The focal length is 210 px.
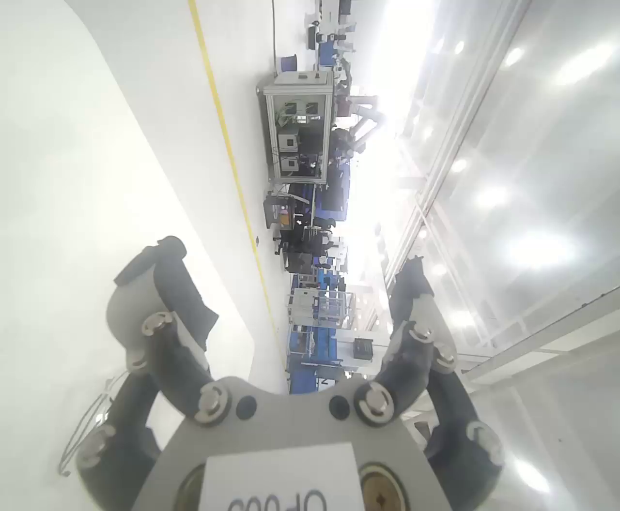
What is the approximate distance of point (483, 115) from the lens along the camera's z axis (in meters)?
4.20

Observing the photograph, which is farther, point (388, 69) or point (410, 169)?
point (410, 169)

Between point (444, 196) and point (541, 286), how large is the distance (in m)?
2.74

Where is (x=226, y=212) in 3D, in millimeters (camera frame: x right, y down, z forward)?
(-707, -412, 2127)

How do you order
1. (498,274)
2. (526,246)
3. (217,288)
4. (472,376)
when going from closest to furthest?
(217,288) → (526,246) → (498,274) → (472,376)

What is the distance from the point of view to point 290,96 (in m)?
2.69

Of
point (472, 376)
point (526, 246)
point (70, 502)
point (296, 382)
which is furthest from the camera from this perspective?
point (296, 382)

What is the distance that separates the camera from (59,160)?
210 mm

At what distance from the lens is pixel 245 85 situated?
2363 millimetres

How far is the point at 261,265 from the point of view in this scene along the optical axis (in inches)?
132.82

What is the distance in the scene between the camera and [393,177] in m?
5.56

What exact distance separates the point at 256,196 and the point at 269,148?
0.85m

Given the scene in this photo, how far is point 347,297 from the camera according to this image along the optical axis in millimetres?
6347

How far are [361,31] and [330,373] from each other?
7524 millimetres

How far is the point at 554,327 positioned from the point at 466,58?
4904 mm

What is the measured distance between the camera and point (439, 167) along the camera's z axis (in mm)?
5059

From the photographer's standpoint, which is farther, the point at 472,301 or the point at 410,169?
the point at 410,169

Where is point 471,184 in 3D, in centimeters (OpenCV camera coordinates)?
(359.0, -143.6, 447.6)

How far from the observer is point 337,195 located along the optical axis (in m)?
3.57

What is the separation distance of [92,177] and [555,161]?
4978mm

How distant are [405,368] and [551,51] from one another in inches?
219.85

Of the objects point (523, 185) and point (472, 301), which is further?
point (472, 301)

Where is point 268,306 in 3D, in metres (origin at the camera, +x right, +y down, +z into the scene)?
(-0.555, 0.988, 4.044)
